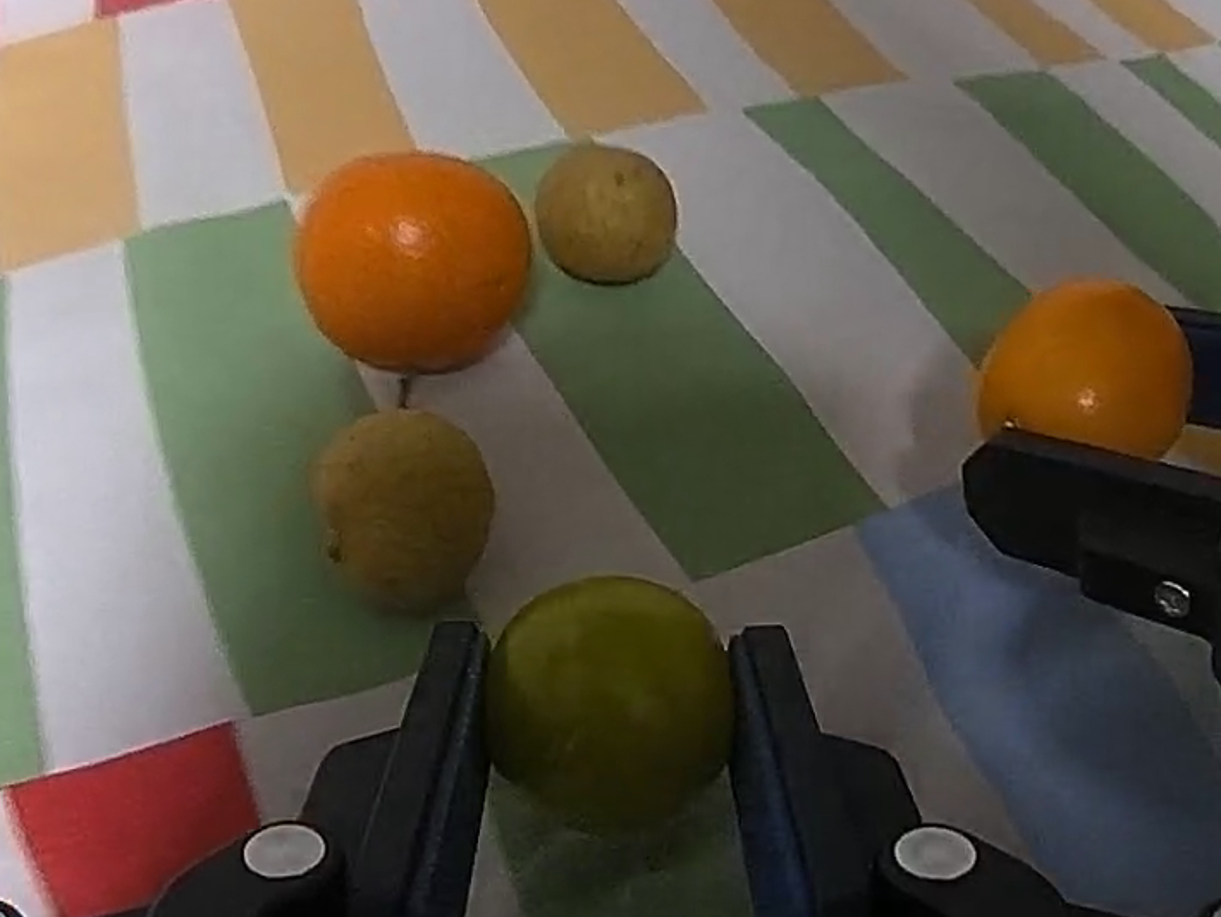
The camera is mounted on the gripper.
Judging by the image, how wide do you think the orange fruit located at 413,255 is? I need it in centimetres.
3.9 cm
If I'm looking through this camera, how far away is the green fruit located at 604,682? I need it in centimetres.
10.7 cm
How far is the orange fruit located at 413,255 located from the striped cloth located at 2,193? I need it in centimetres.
12.4 cm
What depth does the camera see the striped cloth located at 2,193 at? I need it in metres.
0.215 m
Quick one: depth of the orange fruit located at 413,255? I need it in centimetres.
16.5 cm
